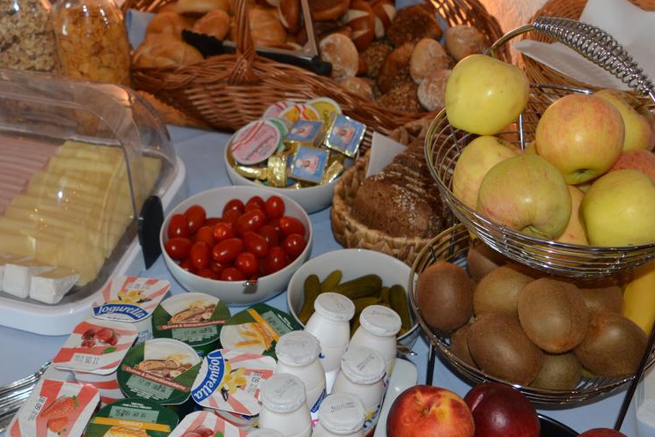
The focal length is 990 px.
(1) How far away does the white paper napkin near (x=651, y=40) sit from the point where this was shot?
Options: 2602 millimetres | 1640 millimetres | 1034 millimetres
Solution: 1034 millimetres
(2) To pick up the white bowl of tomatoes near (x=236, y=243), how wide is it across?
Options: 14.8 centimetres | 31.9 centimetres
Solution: 14.8 centimetres
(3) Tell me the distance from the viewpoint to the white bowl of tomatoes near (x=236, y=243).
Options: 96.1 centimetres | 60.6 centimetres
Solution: 96.1 centimetres
